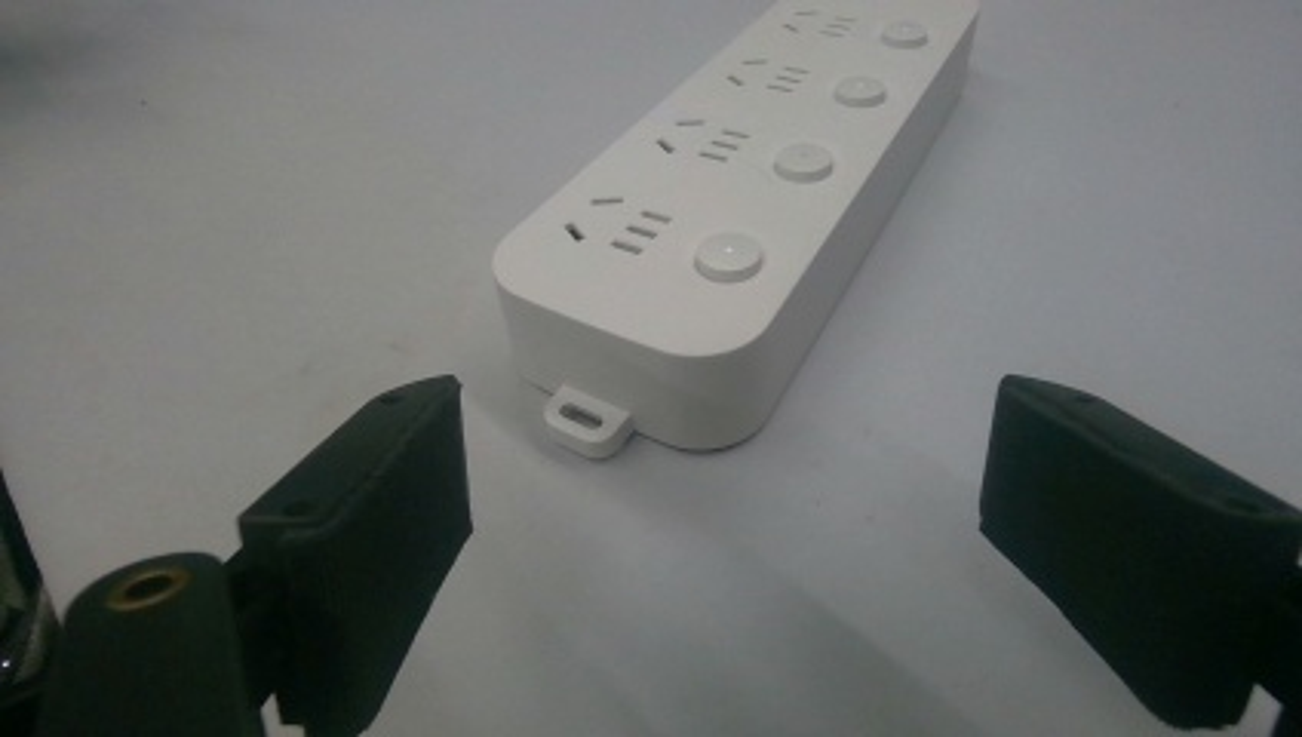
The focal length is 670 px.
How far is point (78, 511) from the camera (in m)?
0.150
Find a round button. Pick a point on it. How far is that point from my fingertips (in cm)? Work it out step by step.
Where the fingertips would meet: pixel (702, 407), depth: about 11.2 cm
Round button: pixel (729, 253), depth: about 14.4 cm
Ahead = object depth - fingertip depth = 14.4 - 11.2 = 3.2 cm
Right of the fingertips: about 0.8 cm
Down from the fingertips: about -3.1 cm
Total distance = sqrt(ahead^2 + right^2 + down^2) = sqrt(3.2^2 + 0.8^2 + (-3.1)^2) = 4.5 cm
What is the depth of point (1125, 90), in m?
0.245
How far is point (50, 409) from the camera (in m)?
0.171
